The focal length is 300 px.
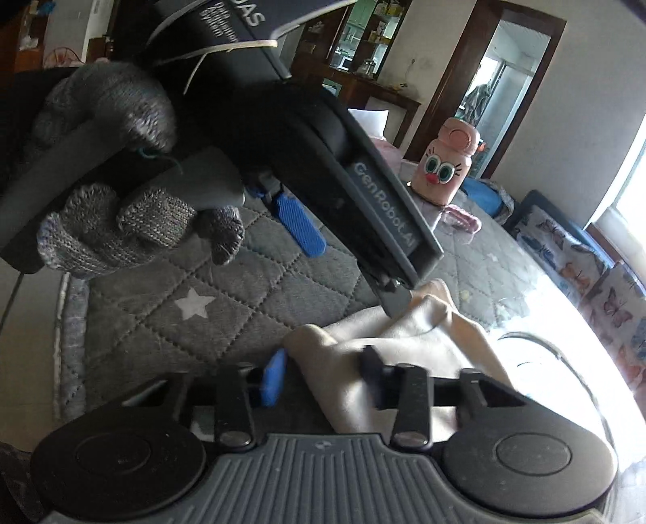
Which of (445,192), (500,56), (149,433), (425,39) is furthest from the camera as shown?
(500,56)

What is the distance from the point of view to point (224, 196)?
0.380 ft

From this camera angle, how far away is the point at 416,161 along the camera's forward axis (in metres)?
2.548

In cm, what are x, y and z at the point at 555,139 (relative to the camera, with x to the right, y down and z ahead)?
(152.9, -92.4, 136.0)

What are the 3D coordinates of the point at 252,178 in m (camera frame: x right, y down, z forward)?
(-0.028, -0.041, 0.115)

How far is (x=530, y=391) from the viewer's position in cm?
22.5

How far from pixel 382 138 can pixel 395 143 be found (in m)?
2.431

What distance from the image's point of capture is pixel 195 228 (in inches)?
4.77

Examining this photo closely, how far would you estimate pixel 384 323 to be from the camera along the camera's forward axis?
208mm

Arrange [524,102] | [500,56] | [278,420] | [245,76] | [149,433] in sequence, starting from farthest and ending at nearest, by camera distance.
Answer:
[500,56] → [524,102] → [278,420] → [245,76] → [149,433]

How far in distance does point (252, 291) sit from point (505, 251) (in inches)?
17.89

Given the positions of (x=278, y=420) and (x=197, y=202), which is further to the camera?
(x=278, y=420)

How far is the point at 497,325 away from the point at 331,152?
0.283 m

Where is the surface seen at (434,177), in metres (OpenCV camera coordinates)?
(0.181, -0.166, 0.443)

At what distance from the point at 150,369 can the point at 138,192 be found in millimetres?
99

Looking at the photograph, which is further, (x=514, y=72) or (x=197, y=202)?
(x=514, y=72)

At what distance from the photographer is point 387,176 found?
9.0cm

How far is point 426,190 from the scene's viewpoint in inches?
18.22

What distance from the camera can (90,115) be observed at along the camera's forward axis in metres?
0.062

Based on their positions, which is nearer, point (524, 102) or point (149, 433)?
point (149, 433)

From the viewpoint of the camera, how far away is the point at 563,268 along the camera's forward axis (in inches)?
48.92

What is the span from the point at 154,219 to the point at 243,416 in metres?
0.076

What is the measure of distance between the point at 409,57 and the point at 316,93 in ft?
10.166
